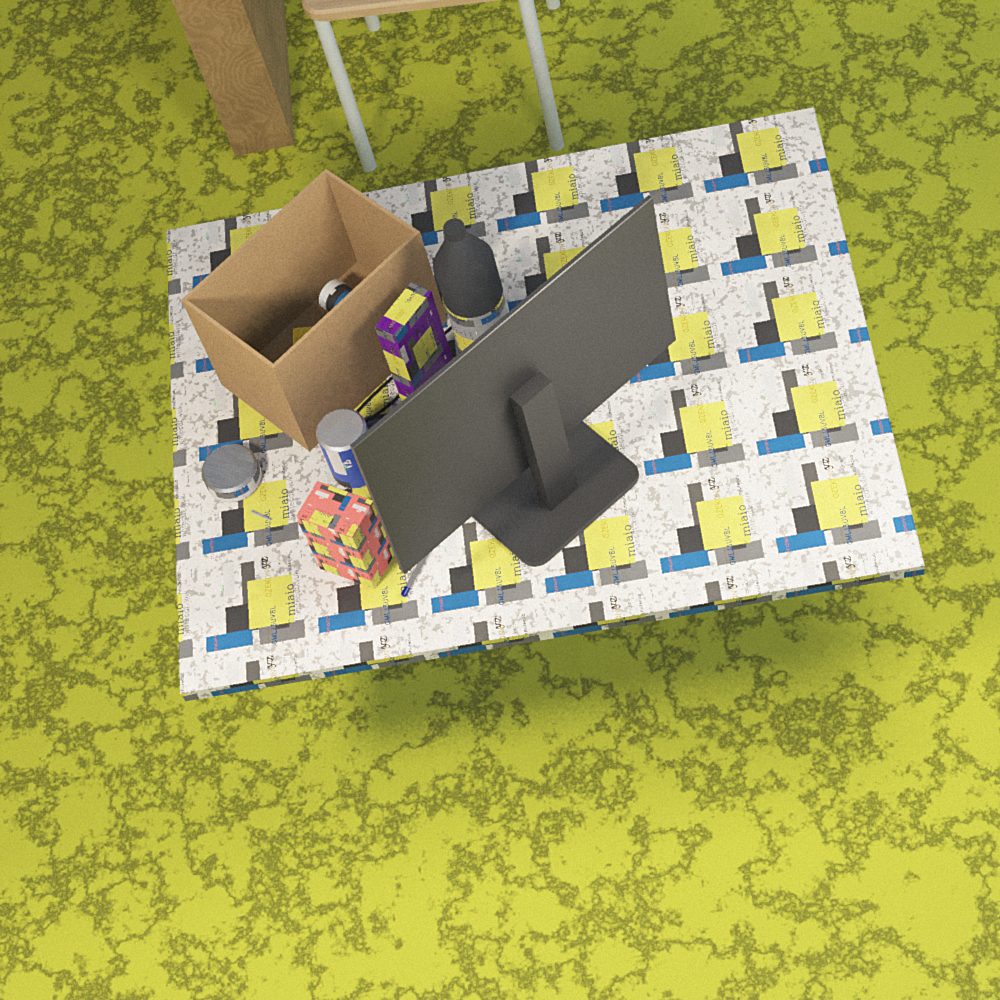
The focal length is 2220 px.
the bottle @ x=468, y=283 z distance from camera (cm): 313
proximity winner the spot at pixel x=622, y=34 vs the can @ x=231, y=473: can @ x=231, y=473
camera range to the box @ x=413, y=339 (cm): 320
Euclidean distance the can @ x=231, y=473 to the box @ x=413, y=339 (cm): 34
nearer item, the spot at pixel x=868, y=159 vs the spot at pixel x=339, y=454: spot at pixel x=339, y=454
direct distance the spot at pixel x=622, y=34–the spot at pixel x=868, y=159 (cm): 61
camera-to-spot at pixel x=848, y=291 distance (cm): 330
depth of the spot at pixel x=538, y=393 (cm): 296
